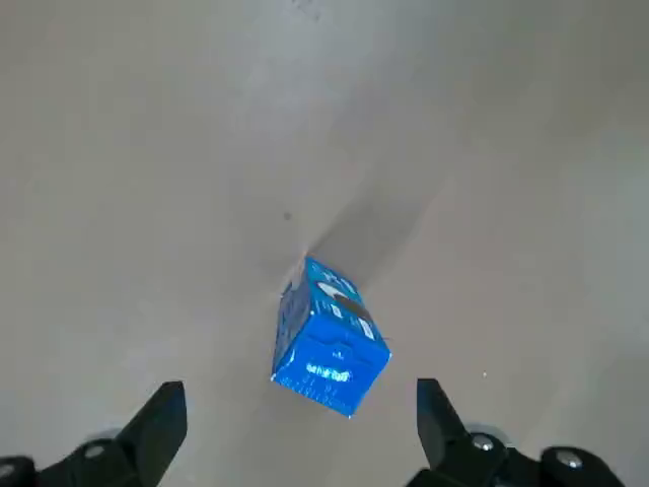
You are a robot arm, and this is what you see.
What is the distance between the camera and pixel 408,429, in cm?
Maybe 45.7 cm.
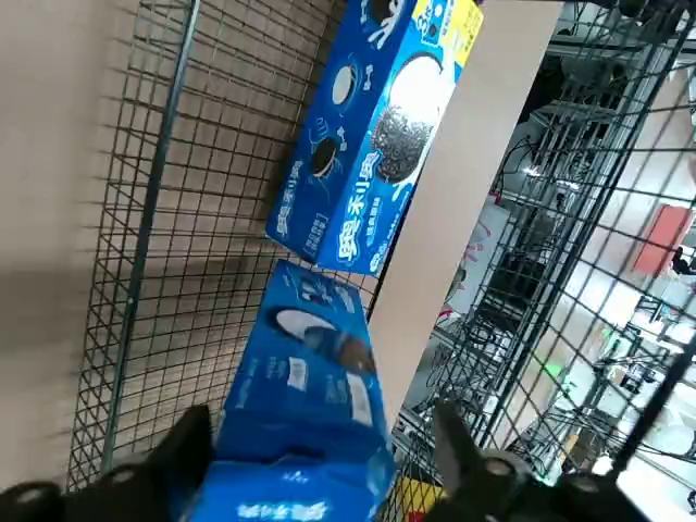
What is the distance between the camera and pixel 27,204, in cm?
Maybe 18.2 cm.
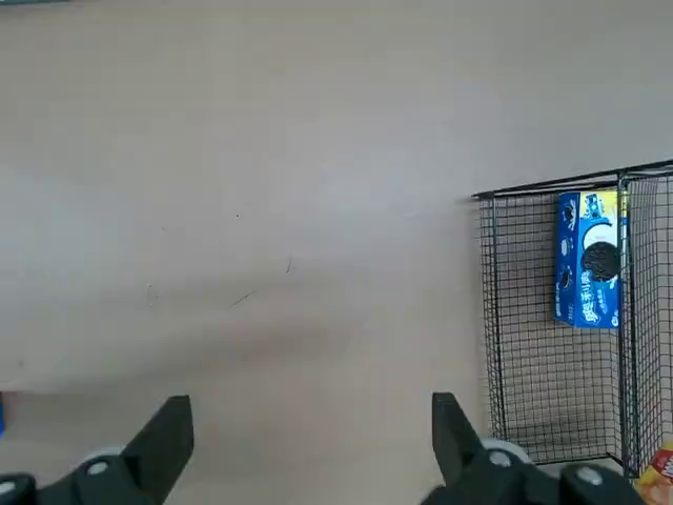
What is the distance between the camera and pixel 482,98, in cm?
Maybe 55.0 cm.
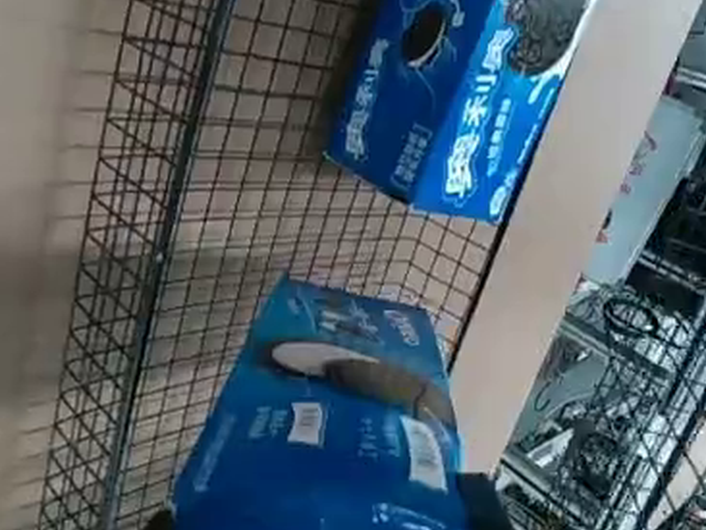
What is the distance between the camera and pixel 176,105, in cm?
Maybe 25.7 cm.
